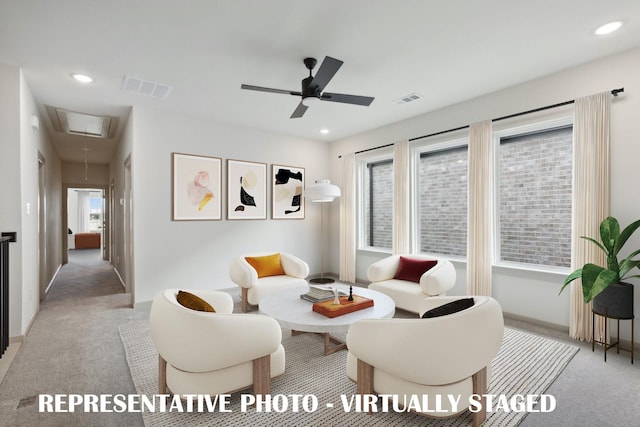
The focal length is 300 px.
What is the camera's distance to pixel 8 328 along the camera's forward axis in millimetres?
2850

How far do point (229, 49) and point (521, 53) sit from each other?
282 centimetres

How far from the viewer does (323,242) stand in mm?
6352

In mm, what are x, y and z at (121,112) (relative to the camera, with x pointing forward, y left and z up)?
(4484, 2953, 1503)

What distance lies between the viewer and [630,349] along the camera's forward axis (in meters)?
2.86

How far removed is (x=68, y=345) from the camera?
304 centimetres

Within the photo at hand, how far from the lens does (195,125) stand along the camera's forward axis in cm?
475

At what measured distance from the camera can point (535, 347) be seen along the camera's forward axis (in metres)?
2.94

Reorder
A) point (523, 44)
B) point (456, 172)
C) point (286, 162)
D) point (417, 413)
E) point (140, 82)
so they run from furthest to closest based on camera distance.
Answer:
point (286, 162), point (456, 172), point (140, 82), point (523, 44), point (417, 413)

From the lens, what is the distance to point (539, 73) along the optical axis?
11.0 ft

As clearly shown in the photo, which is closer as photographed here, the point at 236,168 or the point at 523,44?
the point at 523,44

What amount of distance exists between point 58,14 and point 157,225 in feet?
8.94

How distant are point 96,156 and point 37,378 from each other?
6837 mm

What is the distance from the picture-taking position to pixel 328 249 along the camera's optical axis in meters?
6.48

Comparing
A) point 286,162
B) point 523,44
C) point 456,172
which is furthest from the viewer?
point 286,162

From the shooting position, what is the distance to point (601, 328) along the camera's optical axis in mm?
2975

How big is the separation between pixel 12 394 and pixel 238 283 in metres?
2.14

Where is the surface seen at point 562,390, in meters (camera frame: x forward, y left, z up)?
(2.24, -1.80, -1.32)

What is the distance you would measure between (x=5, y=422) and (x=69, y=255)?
981 centimetres

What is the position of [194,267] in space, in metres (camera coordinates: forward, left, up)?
(4.72, 1.97, -0.85)

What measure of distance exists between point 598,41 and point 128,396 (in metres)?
4.90

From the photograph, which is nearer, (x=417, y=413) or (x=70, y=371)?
(x=417, y=413)

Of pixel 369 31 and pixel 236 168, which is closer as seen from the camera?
pixel 369 31
